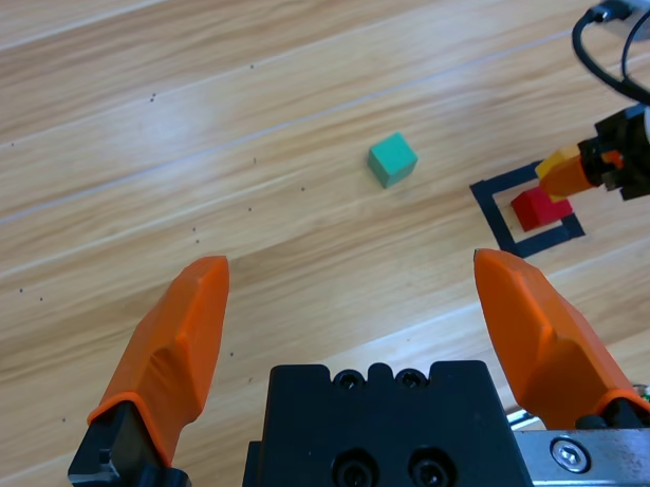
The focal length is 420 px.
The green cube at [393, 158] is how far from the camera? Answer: Around 46.2 centimeters.
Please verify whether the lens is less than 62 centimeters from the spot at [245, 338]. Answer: Yes.
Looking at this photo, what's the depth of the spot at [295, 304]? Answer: Around 46.5 centimeters.
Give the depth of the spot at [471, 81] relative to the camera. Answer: Around 52.9 centimeters.
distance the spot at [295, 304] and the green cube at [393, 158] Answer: Around 19.6 centimeters.
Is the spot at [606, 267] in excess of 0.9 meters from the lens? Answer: No.
